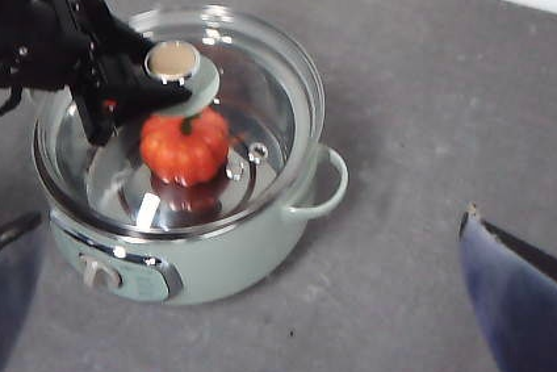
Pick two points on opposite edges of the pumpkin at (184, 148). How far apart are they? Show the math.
Real size: about 8.1 cm
Opposite edges: (141, 154), (229, 143)
Size in pixels = sqrt((229 - 141)^2 + (154 - 143)^2) = 89 px
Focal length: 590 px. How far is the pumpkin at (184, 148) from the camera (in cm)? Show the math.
Distance from the camera = focal length * real size / size in pixels = 590 * 8.1 / 89 = 53.7 cm
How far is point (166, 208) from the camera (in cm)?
55.2
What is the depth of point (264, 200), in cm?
44.9
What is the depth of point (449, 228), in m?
0.586
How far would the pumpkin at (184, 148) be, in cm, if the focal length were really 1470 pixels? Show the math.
Distance from the camera = focal length * real size / size in pixels = 1470 * 8.1 / 89 = 133.8 cm
